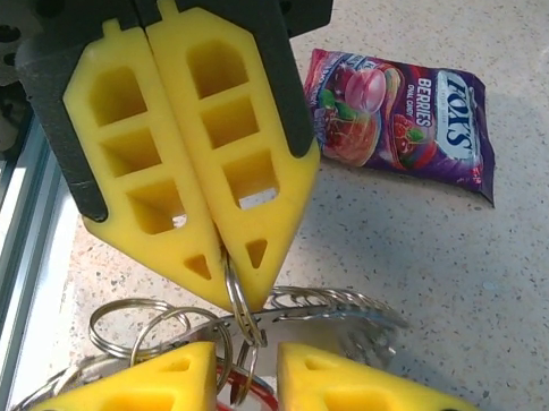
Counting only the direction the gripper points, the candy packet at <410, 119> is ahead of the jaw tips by 27cm.
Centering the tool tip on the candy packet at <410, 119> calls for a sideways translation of 13cm to the right.
